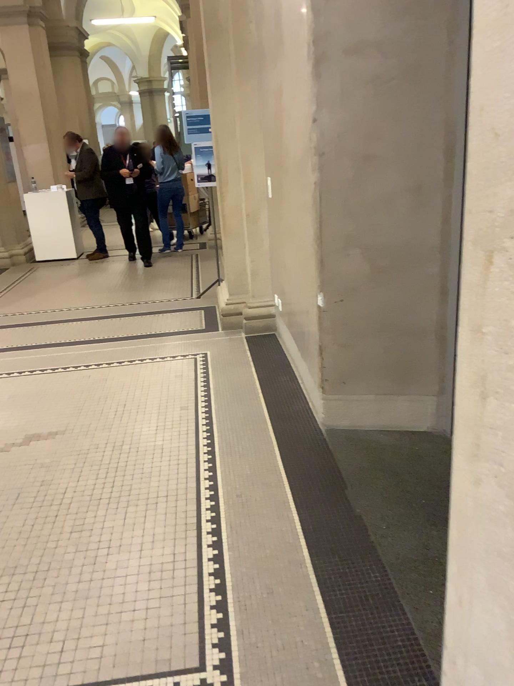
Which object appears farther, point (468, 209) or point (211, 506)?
point (211, 506)

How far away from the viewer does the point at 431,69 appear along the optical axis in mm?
2428

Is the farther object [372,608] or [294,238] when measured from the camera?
[294,238]

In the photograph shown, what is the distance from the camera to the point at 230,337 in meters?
4.64

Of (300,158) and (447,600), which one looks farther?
(300,158)

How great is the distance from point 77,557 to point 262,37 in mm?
3230

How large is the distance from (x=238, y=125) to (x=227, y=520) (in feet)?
10.2

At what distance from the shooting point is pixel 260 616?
6.17 feet

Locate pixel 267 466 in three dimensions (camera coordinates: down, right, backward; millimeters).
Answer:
(608, 47, -2766)

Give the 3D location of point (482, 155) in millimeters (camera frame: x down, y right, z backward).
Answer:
(-241, 290, -739)

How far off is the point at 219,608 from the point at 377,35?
234 cm

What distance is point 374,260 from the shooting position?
274 cm

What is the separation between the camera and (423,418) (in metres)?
2.99

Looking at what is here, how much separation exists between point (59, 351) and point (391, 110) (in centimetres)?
321

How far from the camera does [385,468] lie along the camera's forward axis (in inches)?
105

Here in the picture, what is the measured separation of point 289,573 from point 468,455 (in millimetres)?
1375

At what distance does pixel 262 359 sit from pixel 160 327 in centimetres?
127

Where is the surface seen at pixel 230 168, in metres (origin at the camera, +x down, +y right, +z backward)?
(-1.39, -0.22, -4.59)

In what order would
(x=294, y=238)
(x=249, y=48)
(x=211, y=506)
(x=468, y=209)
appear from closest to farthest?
(x=468, y=209) → (x=211, y=506) → (x=294, y=238) → (x=249, y=48)

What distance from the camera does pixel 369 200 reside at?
2652 millimetres

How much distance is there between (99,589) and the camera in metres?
2.05

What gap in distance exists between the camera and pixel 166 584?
2049 millimetres

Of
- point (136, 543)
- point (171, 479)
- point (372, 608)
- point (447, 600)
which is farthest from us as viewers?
point (171, 479)
